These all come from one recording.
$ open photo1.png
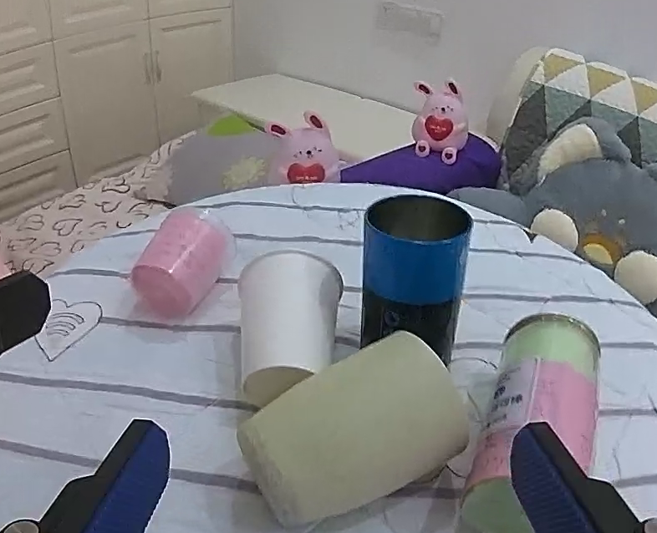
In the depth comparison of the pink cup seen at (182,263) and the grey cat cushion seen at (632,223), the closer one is the pink cup.
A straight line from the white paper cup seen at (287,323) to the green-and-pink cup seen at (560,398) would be 15.9 cm long.
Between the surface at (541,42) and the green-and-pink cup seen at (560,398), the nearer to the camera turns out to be the green-and-pink cup seen at (560,398).
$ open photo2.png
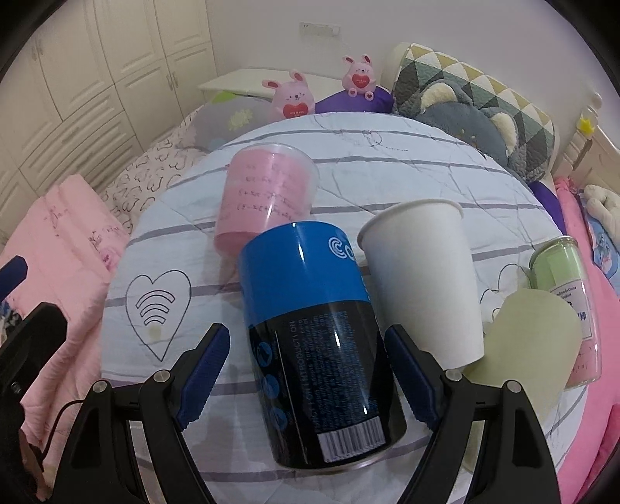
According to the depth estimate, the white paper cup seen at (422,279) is 10.7 cm from the camera.
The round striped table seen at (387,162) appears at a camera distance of 22.8 cm.
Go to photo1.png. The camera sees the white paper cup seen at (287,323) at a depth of 30.0 cm.
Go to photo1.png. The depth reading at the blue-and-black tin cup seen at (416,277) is 28.9 cm.
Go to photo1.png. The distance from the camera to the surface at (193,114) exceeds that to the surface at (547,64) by 108.8 cm.
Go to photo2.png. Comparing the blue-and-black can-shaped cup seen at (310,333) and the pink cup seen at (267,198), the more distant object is the pink cup.
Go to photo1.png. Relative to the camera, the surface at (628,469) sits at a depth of 26.6 cm.
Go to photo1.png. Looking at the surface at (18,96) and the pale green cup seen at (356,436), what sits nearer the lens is the pale green cup seen at (356,436).
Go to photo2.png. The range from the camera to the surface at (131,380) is 12.1 cm.
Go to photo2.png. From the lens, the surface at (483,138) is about 50.7 cm away.
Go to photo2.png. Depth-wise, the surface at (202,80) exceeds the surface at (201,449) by 116.0 cm.
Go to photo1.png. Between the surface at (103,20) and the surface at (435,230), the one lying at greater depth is the surface at (103,20).
